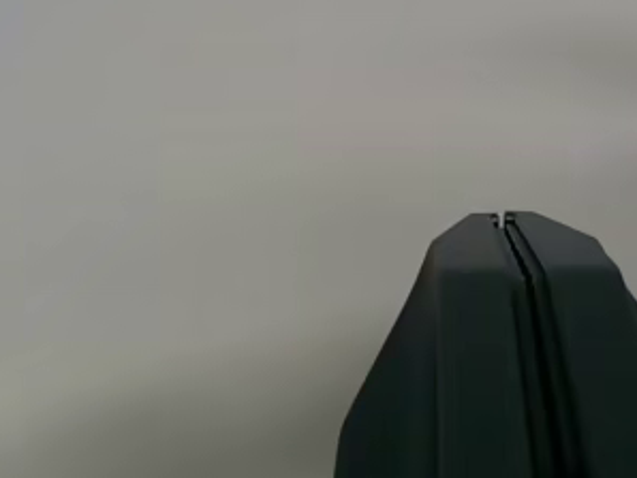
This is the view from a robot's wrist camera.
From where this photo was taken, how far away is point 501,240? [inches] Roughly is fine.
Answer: 3 inches.
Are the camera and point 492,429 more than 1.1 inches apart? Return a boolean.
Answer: True
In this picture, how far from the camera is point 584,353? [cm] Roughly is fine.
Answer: 7 centimetres.
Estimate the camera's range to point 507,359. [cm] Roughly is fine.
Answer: 7 centimetres.
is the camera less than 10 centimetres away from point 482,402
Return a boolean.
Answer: True
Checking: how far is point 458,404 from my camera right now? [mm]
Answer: 64 millimetres.
